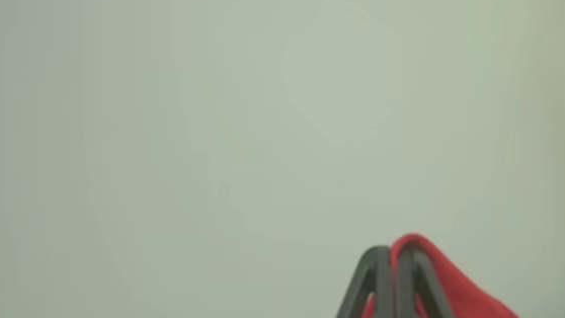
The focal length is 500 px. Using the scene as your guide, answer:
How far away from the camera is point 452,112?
3.000ft

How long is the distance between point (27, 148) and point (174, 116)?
177mm

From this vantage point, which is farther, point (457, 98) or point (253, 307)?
point (457, 98)

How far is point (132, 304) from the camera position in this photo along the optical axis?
67.5 centimetres

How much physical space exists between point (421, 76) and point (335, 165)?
248 mm

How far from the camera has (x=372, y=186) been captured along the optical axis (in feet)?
2.750

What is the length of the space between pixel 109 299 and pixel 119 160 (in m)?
0.179

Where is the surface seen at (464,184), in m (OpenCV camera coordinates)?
(0.344, 0.045, 0.903)

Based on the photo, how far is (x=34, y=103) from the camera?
2.261 ft

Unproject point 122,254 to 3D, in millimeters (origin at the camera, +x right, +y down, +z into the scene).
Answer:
(-202, 125, 685)

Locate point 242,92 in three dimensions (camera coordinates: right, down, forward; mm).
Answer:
(-55, -97, 788)

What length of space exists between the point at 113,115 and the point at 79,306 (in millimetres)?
246

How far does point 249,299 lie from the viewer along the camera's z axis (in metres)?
0.731

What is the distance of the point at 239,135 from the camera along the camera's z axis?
773 mm

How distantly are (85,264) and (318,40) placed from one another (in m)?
0.480

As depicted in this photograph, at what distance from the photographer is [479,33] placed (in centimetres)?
96.9

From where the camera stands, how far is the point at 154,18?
76.6 centimetres

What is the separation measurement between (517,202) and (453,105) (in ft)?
0.798

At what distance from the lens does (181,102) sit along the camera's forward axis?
75.4 cm

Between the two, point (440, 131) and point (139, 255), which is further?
point (440, 131)
